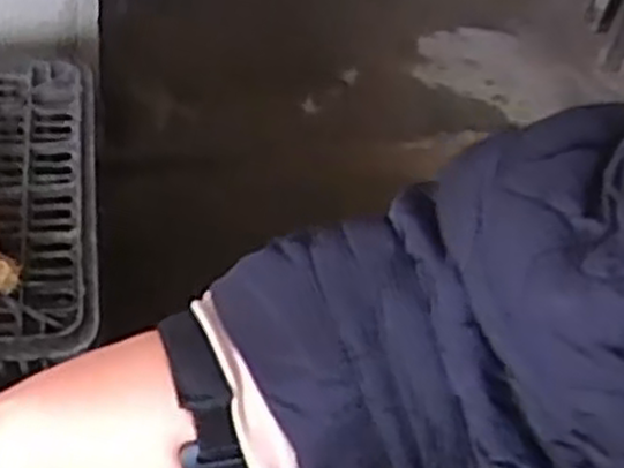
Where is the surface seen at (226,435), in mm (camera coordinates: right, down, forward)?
(-34, 77, 348)

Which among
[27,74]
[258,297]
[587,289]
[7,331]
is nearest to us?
[587,289]

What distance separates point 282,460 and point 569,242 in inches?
5.35

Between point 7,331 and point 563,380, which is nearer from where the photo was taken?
point 563,380

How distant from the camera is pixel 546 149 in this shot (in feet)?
1.081

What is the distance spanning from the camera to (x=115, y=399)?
1.131ft

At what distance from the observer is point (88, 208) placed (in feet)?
2.527

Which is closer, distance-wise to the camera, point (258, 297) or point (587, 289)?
point (587, 289)

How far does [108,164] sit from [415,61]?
0.537 m

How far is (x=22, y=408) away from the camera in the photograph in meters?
0.336

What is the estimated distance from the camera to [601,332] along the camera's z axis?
0.284m

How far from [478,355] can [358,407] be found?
46 millimetres

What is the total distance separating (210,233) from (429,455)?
945mm

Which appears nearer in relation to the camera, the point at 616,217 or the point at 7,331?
the point at 616,217

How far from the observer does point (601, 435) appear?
314 mm

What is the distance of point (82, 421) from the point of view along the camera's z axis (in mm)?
338

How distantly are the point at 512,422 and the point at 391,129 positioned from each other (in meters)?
1.008

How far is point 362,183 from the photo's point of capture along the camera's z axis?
1.326m

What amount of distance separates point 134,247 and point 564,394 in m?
1.002

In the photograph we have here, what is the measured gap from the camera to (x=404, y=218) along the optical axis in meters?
0.362

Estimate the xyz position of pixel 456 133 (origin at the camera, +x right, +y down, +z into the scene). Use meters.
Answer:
(0.193, -0.144, 1.338)

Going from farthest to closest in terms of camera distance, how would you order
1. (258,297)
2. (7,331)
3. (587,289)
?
(7,331) > (258,297) > (587,289)

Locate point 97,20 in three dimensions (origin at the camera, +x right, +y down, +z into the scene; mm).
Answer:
(-251, -253, 1022)
